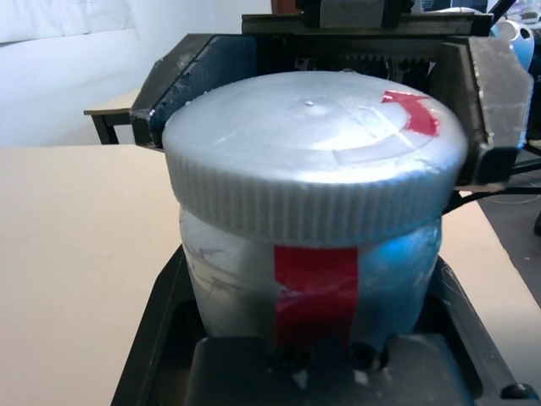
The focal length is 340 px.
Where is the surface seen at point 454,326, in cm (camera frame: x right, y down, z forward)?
(3.9, 2.6, 7.0)

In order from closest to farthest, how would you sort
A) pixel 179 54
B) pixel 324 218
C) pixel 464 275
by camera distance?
pixel 324 218 → pixel 179 54 → pixel 464 275

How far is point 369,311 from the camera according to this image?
0.07 meters

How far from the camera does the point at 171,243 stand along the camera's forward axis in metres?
0.39

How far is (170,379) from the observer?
70 mm

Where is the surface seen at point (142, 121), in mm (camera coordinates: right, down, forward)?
(-29, -19, 76)

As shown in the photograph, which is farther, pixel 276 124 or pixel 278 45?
pixel 278 45

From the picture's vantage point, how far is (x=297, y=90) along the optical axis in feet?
0.26

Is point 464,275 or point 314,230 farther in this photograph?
point 464,275

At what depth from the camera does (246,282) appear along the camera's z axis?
6.4cm

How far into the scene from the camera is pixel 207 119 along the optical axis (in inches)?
2.62

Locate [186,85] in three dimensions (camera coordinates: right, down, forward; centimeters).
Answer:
(-2.2, -3.1, 8.6)

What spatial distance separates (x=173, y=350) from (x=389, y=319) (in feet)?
0.16

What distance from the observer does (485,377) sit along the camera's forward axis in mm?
60

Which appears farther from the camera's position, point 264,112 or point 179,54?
point 179,54

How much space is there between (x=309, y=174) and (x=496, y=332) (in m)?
0.29

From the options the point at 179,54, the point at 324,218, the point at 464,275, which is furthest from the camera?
the point at 464,275

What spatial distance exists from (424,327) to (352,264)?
36 millimetres

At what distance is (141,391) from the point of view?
0.205 feet

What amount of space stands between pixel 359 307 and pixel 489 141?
4.0cm

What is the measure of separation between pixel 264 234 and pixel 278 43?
0.10 meters

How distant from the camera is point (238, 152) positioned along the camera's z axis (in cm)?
5.6
